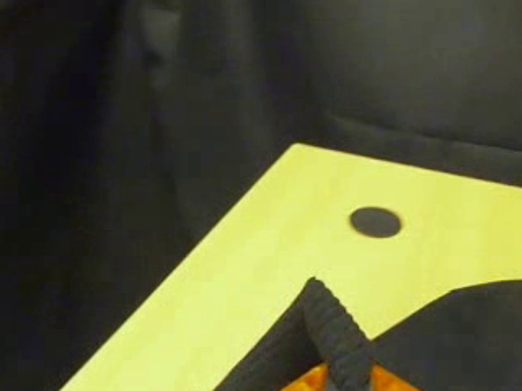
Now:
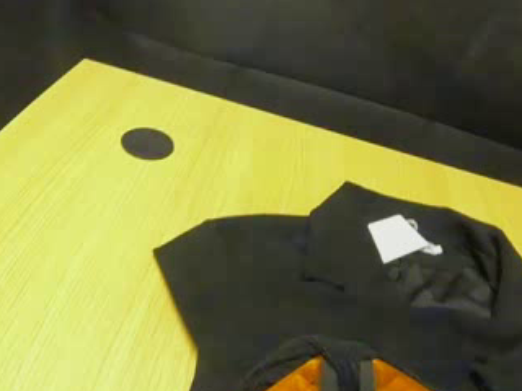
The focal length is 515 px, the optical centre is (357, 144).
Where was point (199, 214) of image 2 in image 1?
[442, 285]
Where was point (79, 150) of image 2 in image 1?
[307, 233]
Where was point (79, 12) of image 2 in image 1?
[277, 98]
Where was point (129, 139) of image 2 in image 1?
[356, 218]
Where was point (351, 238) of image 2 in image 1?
out of view
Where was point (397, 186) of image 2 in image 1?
out of view
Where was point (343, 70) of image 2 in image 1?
out of view
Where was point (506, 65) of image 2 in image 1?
out of view
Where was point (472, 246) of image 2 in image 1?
out of view
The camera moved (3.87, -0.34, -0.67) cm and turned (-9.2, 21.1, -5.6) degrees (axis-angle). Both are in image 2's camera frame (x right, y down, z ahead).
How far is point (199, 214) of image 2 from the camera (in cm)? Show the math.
Same point in image 1: (442, 285)
Lens distortion: too large to triangulate
Depth ≈ 40.8 cm
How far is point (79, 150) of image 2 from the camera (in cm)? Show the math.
Same point in image 1: (307, 233)
Lens distortion: too large to triangulate
Depth ≈ 41.7 cm
